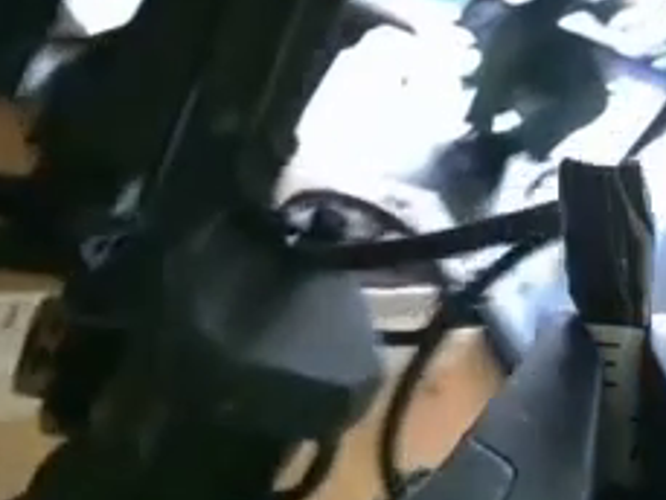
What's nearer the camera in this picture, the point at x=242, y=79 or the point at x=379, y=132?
The point at x=242, y=79
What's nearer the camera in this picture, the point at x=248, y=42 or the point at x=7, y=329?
The point at x=248, y=42
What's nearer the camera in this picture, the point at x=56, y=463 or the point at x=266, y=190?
The point at x=56, y=463
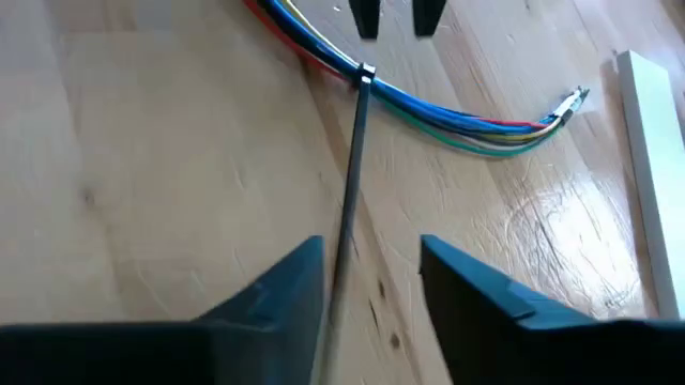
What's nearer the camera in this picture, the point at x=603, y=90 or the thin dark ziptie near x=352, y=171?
The thin dark ziptie near x=352, y=171
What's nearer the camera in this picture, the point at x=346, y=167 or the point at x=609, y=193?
The point at x=346, y=167
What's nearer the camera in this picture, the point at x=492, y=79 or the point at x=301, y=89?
The point at x=301, y=89
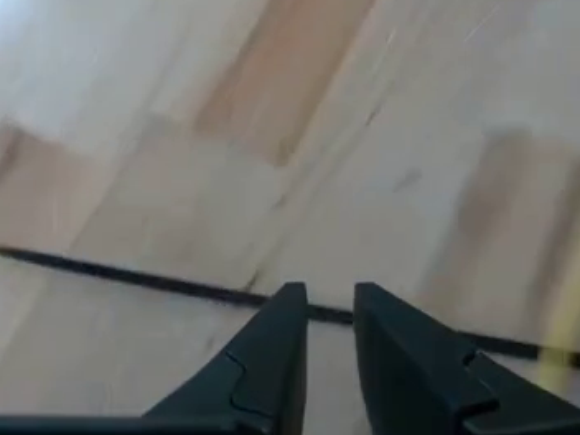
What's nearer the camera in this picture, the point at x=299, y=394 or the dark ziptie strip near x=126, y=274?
The point at x=299, y=394
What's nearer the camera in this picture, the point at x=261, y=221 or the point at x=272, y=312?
The point at x=272, y=312
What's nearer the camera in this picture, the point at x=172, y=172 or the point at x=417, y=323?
The point at x=417, y=323
